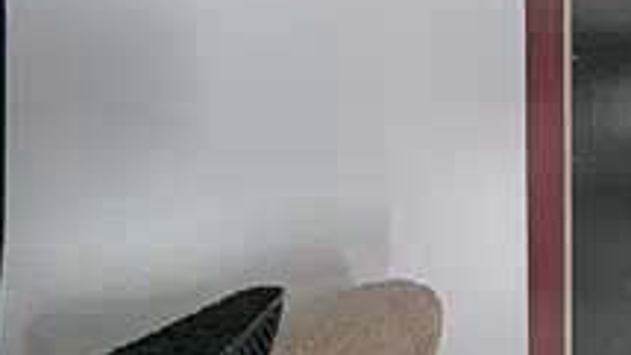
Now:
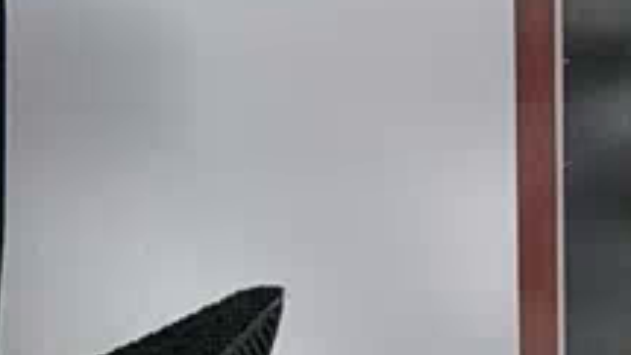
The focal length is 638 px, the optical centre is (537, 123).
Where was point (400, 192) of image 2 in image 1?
[407, 194]
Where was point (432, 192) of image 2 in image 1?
[440, 194]
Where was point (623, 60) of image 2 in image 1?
out of view
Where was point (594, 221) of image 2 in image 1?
[601, 218]
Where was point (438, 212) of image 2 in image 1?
[446, 214]
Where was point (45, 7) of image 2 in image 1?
[45, 9]
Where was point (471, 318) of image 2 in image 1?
[478, 320]
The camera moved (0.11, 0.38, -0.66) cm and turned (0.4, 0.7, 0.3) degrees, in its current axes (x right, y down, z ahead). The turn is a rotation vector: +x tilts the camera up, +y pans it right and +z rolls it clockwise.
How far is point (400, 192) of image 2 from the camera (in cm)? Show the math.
Same point in image 1: (407, 194)
Lens distortion: small
With the camera's turn undone = (407, 194) rotated by (-0.4, -0.7, -0.3) degrees = (399, 199)
Shift in y = 199 - 192 = 7 px, too small to triangulate
Depth by eye ≈ 39.7 cm
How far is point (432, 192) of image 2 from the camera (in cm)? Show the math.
Same point in image 1: (440, 194)
Lens distortion: small
With the camera's turn undone = (440, 194) rotated by (-0.4, -0.7, -0.3) degrees = (432, 199)
Shift in y = 199 - 192 = 7 px, too small to triangulate
Depth by eye ≈ 43.3 cm
